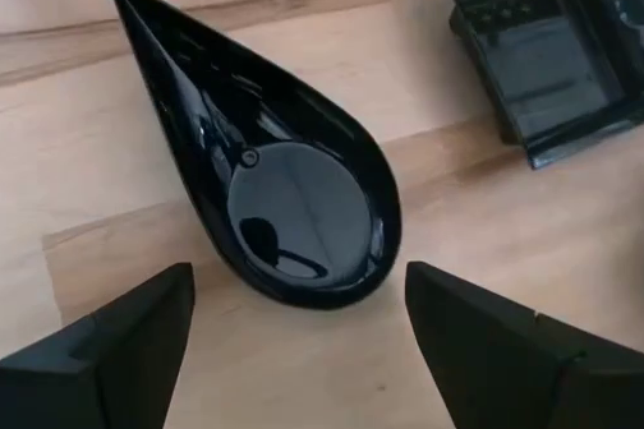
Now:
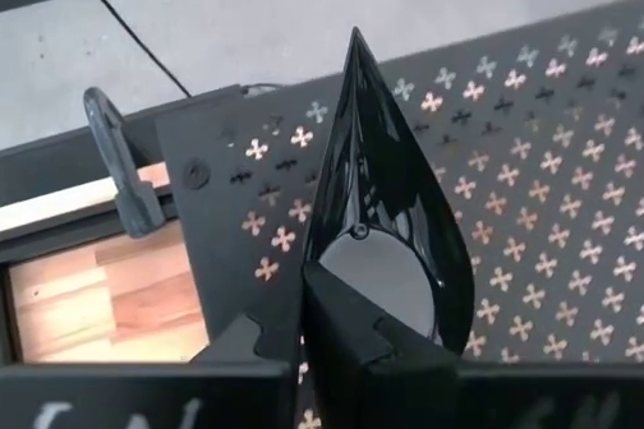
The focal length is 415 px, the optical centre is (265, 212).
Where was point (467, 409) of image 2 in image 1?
on the gripper
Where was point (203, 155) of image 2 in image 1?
out of view
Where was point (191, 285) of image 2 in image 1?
out of view
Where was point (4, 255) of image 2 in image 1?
out of view
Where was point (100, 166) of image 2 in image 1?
out of view
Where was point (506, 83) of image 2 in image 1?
out of view
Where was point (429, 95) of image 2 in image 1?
out of view
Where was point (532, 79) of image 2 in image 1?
out of view
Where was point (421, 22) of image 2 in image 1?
out of view
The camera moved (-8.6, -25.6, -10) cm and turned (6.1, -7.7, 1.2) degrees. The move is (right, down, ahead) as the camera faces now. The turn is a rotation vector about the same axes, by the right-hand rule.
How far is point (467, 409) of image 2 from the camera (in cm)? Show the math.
Match in image 1: it moves with the camera, so can't triangulate
Depth ~ 3.5 cm
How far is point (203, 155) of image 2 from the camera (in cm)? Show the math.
Match in image 1: out of view, so can't triangulate
Depth ~ 14.2 cm
